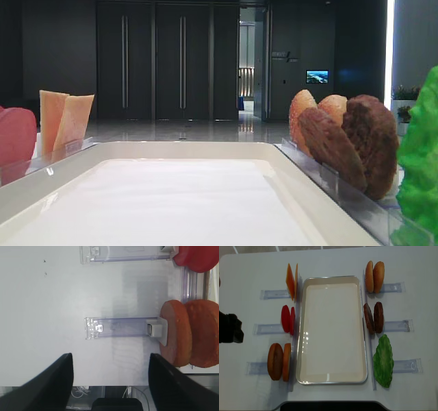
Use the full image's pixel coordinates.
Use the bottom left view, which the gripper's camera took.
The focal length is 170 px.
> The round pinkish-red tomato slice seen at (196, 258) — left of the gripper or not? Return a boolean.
False
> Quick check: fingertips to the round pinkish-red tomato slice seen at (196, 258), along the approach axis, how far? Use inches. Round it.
Approx. 5 in
